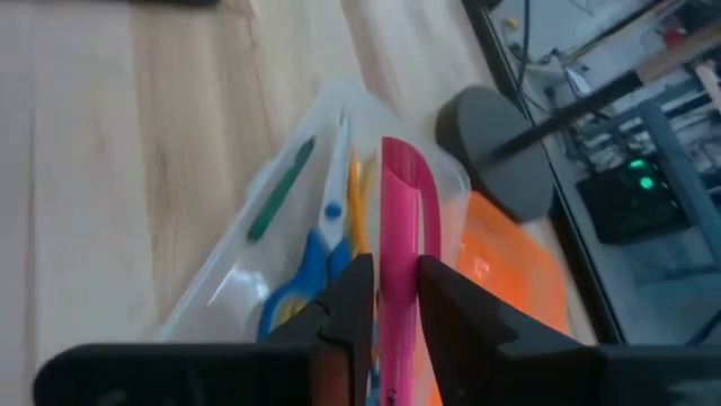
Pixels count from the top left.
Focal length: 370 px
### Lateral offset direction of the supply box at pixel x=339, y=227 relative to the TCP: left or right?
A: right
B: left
B

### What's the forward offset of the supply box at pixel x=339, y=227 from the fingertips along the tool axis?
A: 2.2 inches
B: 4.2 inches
B

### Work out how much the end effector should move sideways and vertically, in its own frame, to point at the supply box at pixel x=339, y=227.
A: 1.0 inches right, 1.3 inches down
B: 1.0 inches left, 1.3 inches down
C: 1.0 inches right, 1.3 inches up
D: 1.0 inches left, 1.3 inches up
B

